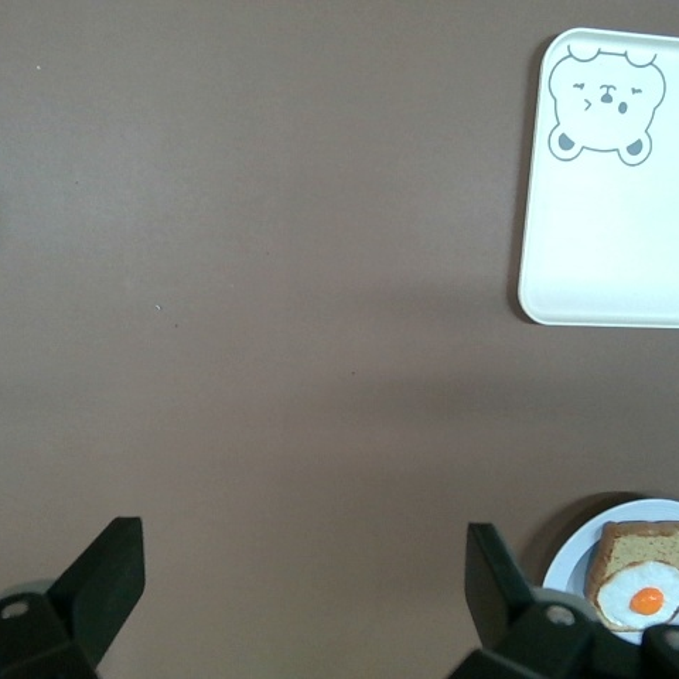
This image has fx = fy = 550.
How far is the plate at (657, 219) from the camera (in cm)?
51.4
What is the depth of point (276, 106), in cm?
47.6
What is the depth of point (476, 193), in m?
0.510
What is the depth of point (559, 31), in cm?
49.2
